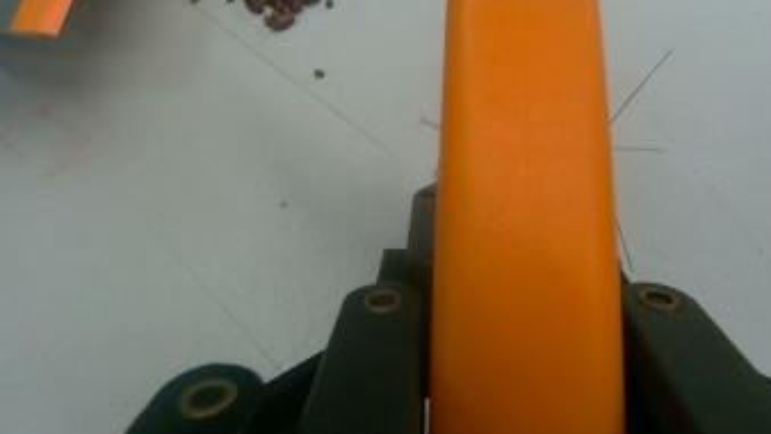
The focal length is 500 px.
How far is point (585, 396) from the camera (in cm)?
6.3
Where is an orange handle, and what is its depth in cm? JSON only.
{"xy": [525, 348], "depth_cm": 6.5}
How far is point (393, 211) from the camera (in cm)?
20.6
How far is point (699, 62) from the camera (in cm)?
22.9
